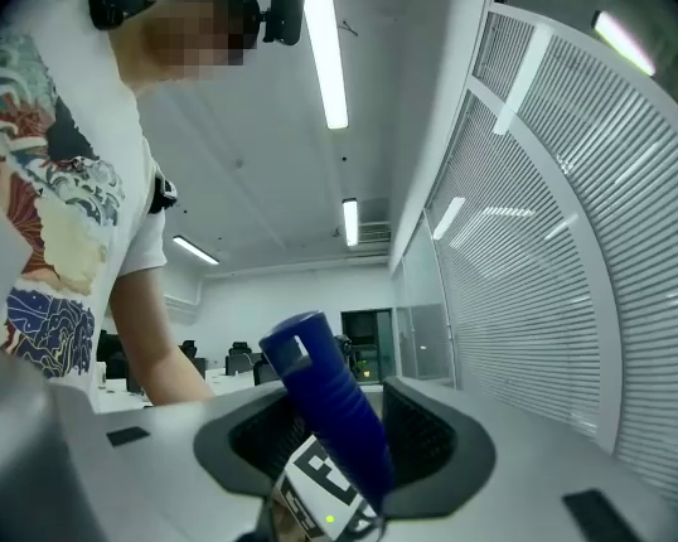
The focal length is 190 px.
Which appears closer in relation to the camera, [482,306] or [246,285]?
[482,306]

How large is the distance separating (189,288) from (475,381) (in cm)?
642.9

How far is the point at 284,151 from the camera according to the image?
8.706 ft

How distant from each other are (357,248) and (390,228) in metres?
0.951

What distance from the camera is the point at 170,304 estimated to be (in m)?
4.022

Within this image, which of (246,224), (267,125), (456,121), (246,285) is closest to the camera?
(456,121)

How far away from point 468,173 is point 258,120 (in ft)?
8.547

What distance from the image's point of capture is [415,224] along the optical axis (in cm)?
235.1

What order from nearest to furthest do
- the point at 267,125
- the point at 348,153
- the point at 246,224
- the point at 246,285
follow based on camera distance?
the point at 267,125 → the point at 348,153 → the point at 246,224 → the point at 246,285

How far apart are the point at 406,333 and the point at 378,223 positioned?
2349 mm

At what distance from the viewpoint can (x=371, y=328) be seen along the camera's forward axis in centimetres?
469.5

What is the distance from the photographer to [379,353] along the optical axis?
14.774 ft

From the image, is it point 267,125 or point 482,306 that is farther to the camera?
point 267,125

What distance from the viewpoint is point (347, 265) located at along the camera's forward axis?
16.374ft

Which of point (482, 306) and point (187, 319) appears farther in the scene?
point (187, 319)

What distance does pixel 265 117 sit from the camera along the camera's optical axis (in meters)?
2.103

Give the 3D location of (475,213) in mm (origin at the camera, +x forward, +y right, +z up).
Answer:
(1073, 897, 390)

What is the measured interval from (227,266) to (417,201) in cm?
514.7

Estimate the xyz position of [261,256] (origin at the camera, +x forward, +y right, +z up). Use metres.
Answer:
(5.069, -2.149, 0.417)

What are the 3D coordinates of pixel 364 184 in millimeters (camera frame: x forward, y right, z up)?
(3504, 493, 1673)

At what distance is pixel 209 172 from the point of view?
8.623 ft

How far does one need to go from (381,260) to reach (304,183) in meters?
2.548

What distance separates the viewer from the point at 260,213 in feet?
12.110
